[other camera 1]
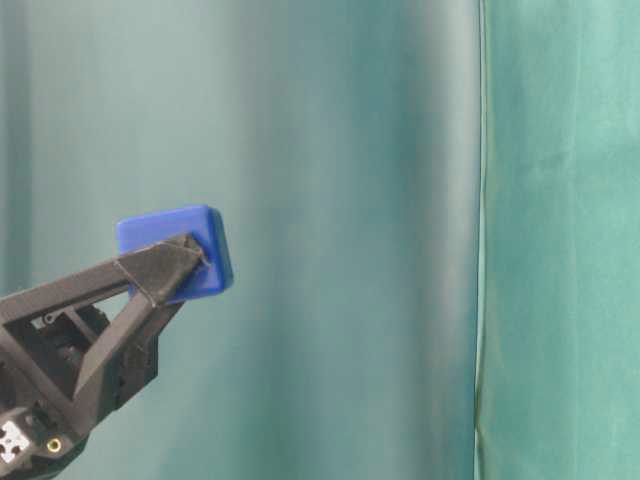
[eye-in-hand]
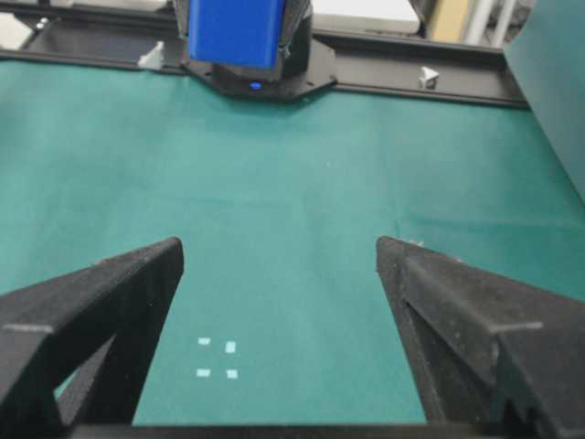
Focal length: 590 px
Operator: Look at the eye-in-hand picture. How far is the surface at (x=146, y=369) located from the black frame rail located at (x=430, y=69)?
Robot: About 737 millimetres.
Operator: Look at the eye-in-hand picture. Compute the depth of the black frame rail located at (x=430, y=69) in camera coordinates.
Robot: About 791 millimetres.
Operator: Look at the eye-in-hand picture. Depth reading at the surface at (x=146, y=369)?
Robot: About 131 millimetres.
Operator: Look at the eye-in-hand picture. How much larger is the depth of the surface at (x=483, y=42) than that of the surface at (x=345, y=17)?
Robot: About 871 millimetres.
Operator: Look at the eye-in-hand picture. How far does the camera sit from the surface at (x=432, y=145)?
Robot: About 673 millimetres.
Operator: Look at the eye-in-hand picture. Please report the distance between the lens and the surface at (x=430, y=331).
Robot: About 126 millimetres.
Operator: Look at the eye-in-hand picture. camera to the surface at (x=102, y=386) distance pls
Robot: About 120 millimetres.
